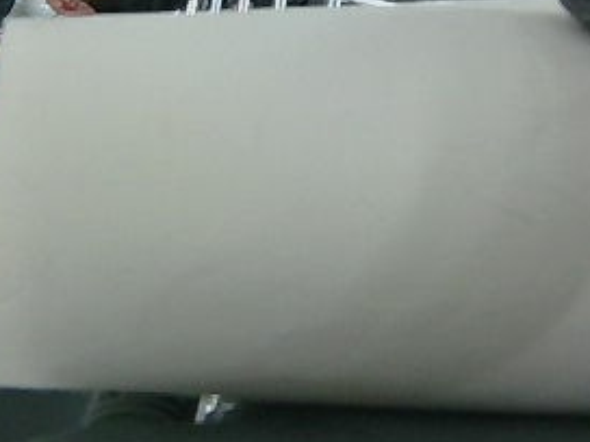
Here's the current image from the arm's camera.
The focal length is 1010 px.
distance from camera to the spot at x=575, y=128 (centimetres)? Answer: About 11.6 cm.
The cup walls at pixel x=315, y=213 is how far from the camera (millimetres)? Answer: About 113 mm.
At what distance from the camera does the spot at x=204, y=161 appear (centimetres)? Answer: About 11.4 cm.
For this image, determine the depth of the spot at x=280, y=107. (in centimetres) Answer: About 11.7 cm.
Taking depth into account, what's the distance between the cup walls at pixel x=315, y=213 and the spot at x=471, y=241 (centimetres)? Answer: About 1.8 cm.
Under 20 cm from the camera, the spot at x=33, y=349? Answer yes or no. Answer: Yes.
